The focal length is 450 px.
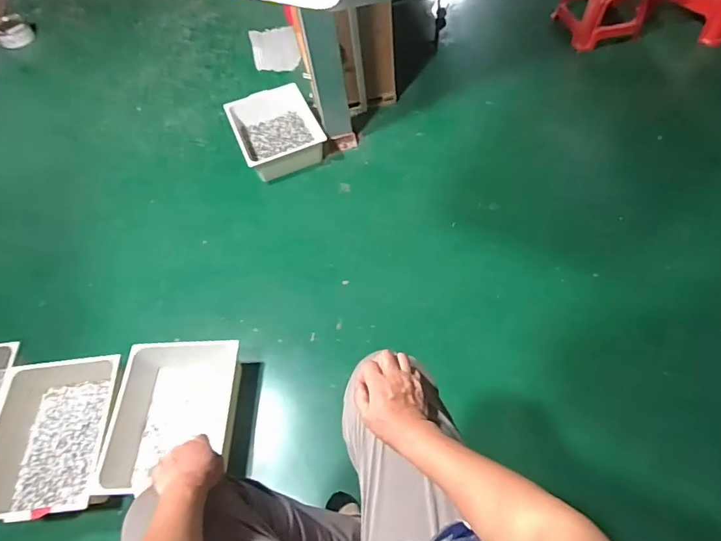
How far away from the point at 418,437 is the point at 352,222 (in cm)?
102.6

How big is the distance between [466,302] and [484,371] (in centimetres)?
21.7

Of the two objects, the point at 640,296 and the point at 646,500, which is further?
the point at 640,296

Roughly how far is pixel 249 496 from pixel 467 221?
1073mm

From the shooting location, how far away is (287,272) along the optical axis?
145.6 cm

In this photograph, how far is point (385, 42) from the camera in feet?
5.507

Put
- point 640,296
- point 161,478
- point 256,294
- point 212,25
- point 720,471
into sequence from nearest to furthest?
1. point 161,478
2. point 720,471
3. point 640,296
4. point 256,294
5. point 212,25

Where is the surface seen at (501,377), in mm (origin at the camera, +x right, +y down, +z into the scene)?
(428, 323, 1333)

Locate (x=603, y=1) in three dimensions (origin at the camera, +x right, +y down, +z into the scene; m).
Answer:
(1.001, -1.108, 1.771)

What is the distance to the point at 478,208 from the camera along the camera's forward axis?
1496mm

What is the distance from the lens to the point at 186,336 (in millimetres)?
1368

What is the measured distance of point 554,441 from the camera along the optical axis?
122.3cm

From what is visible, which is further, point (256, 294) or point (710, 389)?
point (256, 294)

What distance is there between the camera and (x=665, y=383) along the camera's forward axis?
1.106 meters

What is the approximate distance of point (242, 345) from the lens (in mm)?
1317

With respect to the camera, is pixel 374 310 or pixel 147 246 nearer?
pixel 374 310

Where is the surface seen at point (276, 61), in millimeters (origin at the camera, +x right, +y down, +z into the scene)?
(-394, -996, 2151)

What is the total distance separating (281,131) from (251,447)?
1.174 metres

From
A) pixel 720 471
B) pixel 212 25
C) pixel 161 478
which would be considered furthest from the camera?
pixel 212 25

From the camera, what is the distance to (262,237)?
1.532 m

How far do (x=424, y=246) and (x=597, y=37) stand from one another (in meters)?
1.387

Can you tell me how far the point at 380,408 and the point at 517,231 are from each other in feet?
3.444

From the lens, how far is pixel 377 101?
1868 mm
